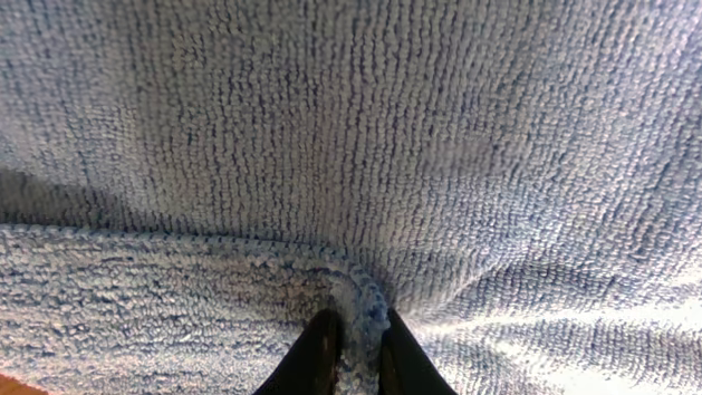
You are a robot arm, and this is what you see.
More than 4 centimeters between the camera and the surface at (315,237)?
Yes.
